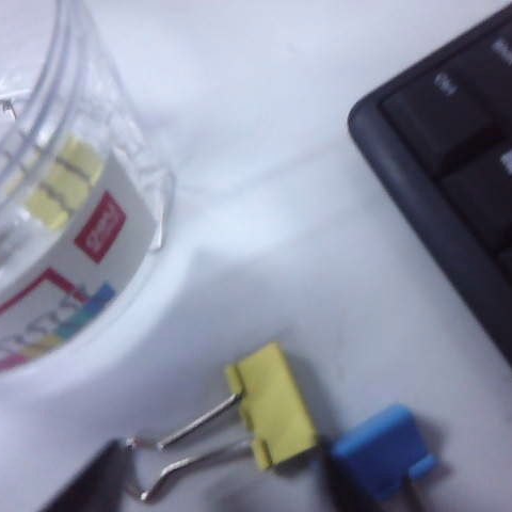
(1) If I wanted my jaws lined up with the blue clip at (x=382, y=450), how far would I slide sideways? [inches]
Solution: right: 1.4 inches
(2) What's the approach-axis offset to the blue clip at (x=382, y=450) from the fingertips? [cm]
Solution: 0.9 centimetres
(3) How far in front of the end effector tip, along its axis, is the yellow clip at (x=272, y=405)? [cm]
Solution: 1.5 centimetres
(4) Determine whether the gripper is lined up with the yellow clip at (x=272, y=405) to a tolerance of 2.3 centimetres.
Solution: yes
